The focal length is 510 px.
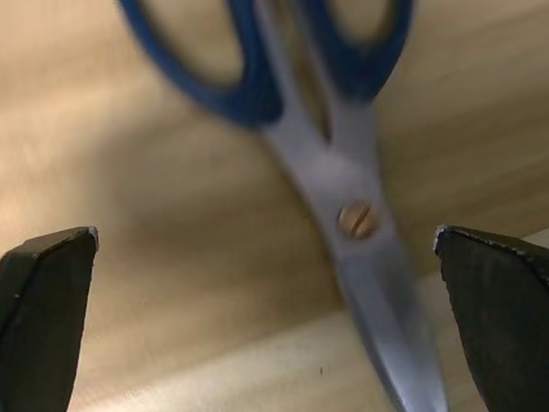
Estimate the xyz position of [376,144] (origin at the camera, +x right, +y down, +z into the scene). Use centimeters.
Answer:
(2.6, -1.6, 13.3)

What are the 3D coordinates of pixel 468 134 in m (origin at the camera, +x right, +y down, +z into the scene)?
(0.051, -0.019, 0.141)

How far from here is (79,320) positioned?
0.09 m

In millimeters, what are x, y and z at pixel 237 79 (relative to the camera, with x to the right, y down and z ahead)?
(-10, -32, 129)

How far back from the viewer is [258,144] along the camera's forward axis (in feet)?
0.43

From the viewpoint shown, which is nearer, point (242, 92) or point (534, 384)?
point (534, 384)

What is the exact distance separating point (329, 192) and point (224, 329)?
4.5cm

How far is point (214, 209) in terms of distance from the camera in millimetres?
131

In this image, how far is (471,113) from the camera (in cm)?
14.1

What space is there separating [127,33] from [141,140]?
0.03 metres

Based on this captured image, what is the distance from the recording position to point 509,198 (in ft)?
0.47

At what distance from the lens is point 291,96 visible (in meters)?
0.13

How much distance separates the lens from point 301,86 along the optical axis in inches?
5.11

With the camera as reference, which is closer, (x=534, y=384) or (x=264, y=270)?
(x=534, y=384)

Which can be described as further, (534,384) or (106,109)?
(106,109)

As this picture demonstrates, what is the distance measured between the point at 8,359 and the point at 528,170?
13.5 centimetres

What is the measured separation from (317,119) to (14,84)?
0.08 m

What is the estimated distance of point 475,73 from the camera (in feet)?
0.46

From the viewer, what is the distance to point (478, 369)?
94 millimetres
